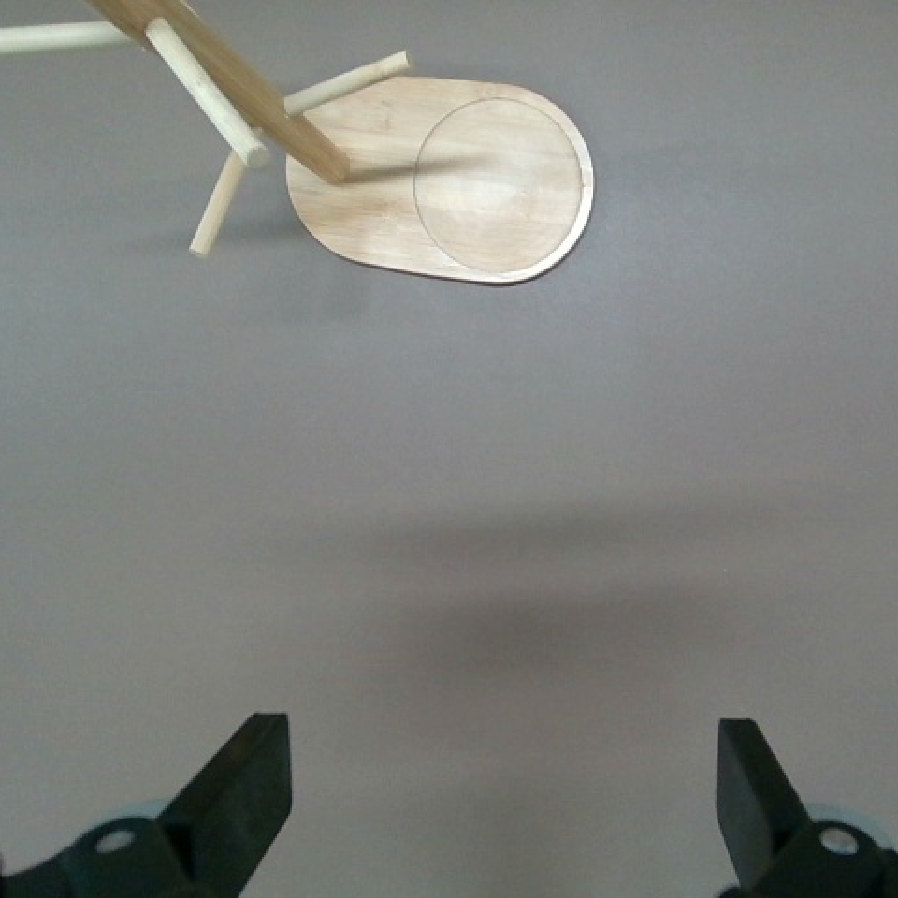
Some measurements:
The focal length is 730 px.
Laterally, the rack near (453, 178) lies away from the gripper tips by 6.0 cm left.
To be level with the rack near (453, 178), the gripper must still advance 36.9 cm.
